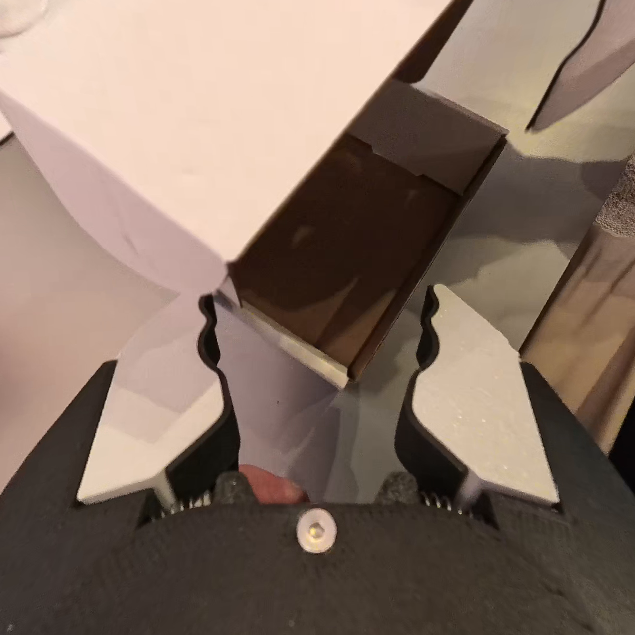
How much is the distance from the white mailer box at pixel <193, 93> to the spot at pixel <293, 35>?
2.3 cm.
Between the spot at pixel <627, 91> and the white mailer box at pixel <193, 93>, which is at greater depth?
The spot at pixel <627, 91>.
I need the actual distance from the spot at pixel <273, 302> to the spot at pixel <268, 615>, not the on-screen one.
16.1 cm.
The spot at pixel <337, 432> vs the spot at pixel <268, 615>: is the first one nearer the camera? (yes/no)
No.
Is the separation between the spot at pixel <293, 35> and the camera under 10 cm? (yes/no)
Yes.
